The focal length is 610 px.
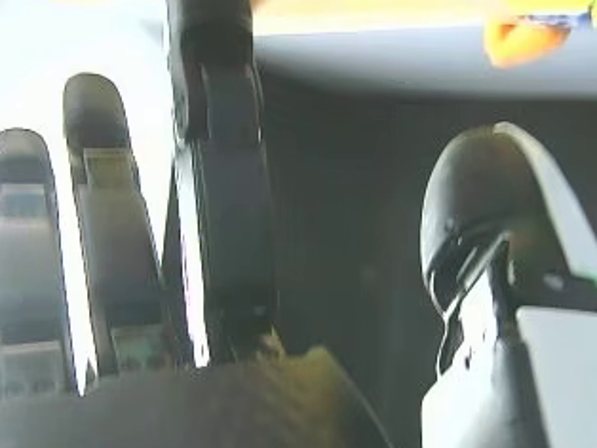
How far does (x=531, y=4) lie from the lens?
0.848ft

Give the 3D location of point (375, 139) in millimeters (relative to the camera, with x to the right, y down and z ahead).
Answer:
(96, -104, 789)

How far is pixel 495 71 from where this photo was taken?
595 millimetres

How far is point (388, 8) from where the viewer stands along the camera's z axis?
1.055 feet

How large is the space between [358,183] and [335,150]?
0.166 feet

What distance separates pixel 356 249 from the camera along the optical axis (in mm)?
804

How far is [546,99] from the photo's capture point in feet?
2.39

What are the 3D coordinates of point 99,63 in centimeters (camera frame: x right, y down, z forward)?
(-16.1, -12.9, 50.0)

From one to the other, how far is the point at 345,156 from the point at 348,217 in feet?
0.26

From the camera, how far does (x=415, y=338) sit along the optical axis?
0.80 m

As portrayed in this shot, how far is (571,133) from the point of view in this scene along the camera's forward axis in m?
0.75

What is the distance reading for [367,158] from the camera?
2.600ft

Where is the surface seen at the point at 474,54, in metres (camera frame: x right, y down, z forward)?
(0.146, -0.140, 0.528)

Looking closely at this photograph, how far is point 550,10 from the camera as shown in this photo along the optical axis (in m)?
0.27
